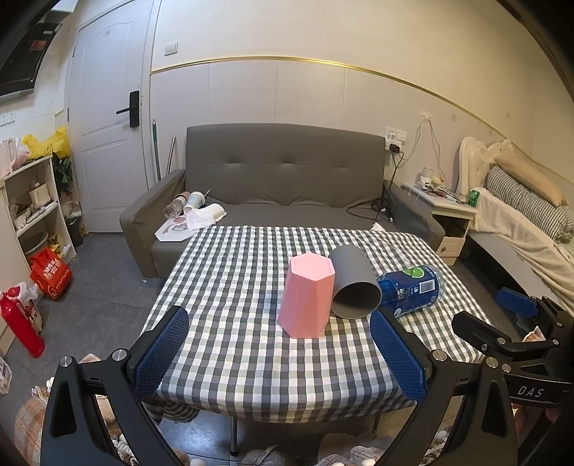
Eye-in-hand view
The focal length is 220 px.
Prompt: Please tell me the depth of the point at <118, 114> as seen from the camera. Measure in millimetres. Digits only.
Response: 1004

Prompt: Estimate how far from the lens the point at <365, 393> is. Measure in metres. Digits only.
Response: 0.193

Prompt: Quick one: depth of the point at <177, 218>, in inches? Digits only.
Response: 39.6

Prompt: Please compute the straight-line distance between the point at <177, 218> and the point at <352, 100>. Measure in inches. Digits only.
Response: 46.7

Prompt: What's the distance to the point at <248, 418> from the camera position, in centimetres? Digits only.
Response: 19.4

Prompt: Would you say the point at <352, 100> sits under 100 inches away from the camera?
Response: Yep.

